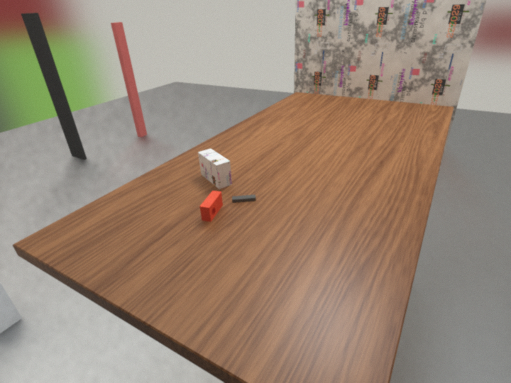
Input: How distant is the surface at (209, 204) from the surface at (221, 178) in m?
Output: roughly 0.125m
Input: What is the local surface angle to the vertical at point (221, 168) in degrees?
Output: roughly 0°
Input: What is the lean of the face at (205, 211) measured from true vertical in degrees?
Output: roughly 1°
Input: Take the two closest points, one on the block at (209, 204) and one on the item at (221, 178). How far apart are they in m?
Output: roughly 0.064m
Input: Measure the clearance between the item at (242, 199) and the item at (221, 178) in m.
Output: roughly 0.059m
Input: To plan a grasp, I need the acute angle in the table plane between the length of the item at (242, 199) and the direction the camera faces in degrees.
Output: roughly 87°
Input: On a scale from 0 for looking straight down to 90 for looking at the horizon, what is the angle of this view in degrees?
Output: roughly 60°
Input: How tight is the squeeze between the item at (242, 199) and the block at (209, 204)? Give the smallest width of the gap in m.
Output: roughly 0.021m
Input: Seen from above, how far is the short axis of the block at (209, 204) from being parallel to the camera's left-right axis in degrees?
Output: roughly 18°
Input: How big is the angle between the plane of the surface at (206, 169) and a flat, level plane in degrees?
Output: roughly 90°
